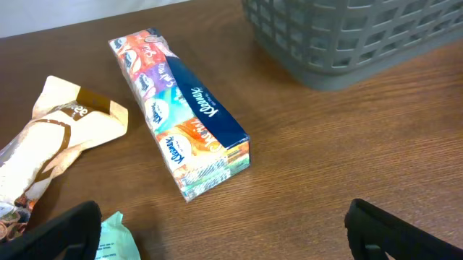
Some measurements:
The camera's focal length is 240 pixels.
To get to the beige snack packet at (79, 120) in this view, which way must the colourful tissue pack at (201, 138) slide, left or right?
Left

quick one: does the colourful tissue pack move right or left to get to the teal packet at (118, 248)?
Left

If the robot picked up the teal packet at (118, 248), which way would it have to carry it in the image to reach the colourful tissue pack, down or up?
Up

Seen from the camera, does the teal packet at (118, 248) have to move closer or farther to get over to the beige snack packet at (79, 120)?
Farther

